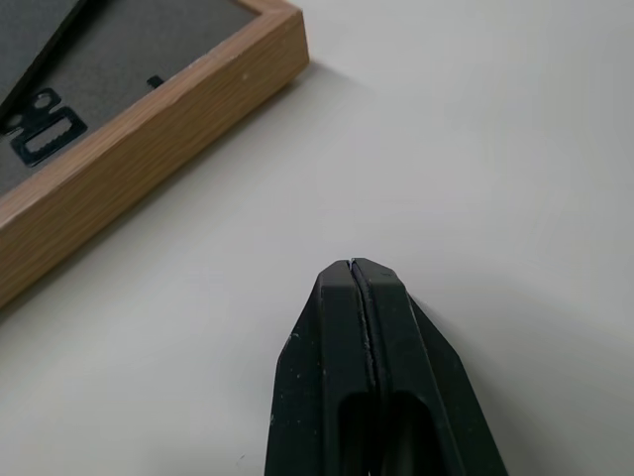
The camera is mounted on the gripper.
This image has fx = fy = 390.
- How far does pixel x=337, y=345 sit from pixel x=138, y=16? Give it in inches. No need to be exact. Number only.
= 6
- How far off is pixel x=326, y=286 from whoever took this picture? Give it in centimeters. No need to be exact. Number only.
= 7
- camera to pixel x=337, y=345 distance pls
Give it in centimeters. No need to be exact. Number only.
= 6
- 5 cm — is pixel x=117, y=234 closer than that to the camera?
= no
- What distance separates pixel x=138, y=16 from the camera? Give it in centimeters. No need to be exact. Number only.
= 14
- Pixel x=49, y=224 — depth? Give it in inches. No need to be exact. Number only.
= 4
